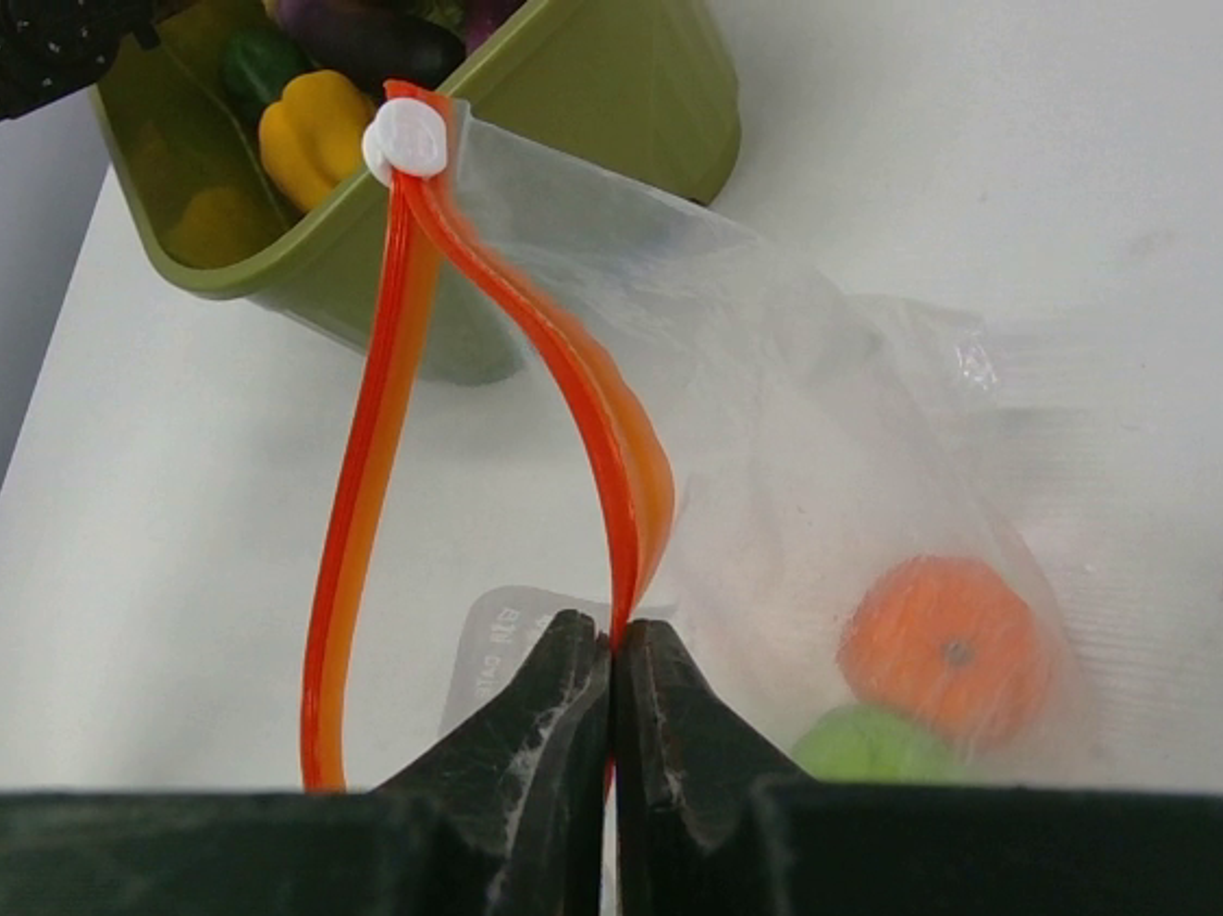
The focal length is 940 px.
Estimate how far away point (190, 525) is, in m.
0.61
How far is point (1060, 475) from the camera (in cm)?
37.3
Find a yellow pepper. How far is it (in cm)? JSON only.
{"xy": [312, 125], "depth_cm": 51.8}
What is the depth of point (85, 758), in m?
0.59
